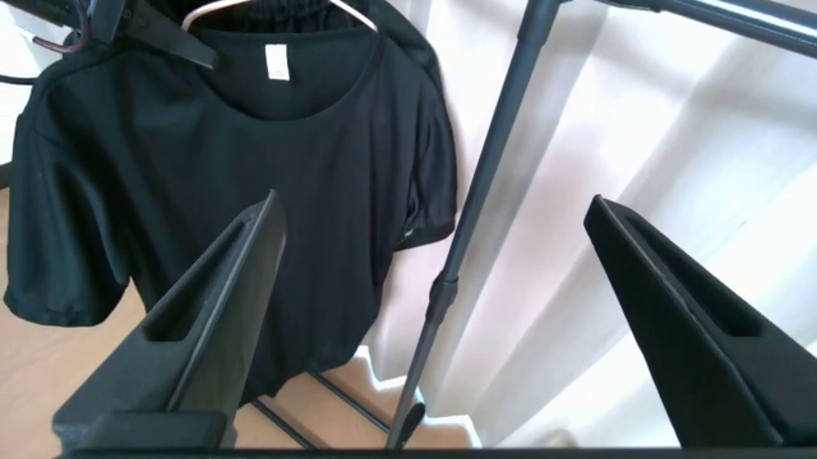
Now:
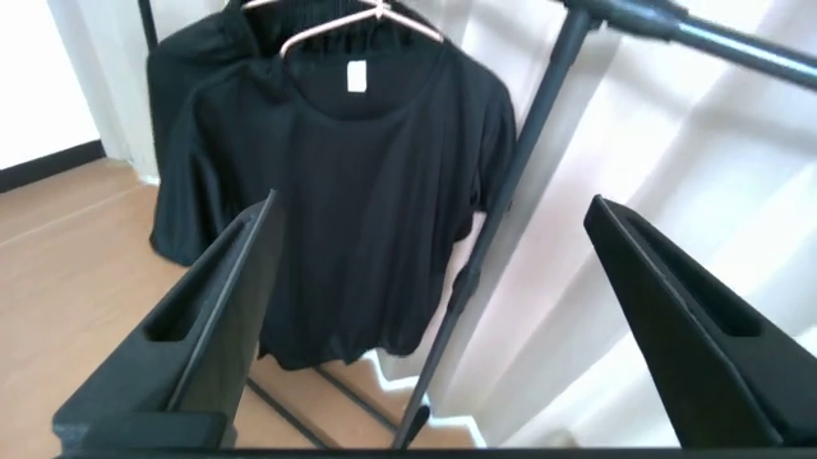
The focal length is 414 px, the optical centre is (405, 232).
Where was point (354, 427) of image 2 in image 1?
[347, 428]
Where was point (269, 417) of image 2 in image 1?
[260, 423]
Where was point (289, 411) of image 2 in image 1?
[279, 415]
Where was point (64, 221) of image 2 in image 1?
hidden
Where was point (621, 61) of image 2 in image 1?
[608, 35]
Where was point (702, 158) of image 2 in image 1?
[705, 144]
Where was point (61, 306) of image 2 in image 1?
hidden
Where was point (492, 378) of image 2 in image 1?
[487, 375]
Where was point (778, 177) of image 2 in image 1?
[793, 164]
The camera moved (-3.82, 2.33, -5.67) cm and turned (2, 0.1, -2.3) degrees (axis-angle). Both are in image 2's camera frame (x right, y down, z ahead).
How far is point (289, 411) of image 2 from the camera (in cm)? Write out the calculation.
Same point in image 1: (279, 415)
Lens distortion: small
With the camera's turn undone = (279, 415) rotated by (-2, -0.1, 2.3) degrees = (269, 427)
Shift in x = 269 − 289 = -20 px
Pixels from centre = 269 − 405 = -136 px
Depth = (focal length × move right − pixels from centre × move ahead) / shift = (414 × (-3.82) − (-136) × (-5.67)) / (-20) = (-1581.48 − 771.12) / (-20) = -2352.6 / (-20) = 117.6 cm
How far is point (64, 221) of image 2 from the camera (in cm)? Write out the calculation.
Same point in image 1: hidden, so can't triangulate
Depth ≈ 143.7 cm
